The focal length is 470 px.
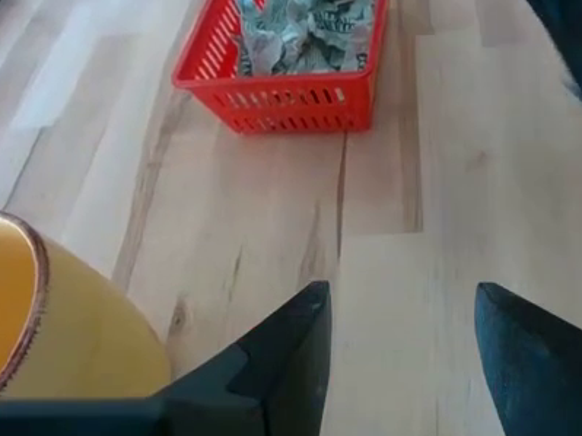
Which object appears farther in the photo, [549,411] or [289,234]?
[289,234]

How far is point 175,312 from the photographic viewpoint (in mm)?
256

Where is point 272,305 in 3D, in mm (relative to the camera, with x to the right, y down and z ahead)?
(-9, 44, 241)

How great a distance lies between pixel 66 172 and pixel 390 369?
0.837ft

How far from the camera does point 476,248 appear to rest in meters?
0.223

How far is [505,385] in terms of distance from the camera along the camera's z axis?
0.274ft

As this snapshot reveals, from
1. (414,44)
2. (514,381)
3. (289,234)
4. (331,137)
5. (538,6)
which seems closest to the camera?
(514,381)

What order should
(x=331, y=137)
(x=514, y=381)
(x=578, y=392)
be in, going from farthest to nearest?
(x=331, y=137) > (x=514, y=381) > (x=578, y=392)

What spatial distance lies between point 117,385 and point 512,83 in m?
0.257

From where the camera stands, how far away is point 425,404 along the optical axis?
0.194m

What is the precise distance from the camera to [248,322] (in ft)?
0.787

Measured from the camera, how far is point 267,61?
28.7cm

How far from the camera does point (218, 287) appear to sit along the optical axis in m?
0.257

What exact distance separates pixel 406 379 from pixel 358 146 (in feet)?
0.452

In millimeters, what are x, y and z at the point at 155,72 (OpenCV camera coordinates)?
(-101, -110, 376)

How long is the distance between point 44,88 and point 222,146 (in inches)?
7.25

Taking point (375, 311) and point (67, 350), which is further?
point (375, 311)

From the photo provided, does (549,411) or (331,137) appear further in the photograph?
(331,137)

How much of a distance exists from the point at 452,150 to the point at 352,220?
7.0cm

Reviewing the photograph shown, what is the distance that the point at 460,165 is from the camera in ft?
0.822

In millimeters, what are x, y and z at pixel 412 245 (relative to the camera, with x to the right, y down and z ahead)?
(62, 14, 235)

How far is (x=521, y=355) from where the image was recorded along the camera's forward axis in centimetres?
7.7

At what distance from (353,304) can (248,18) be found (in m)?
0.188
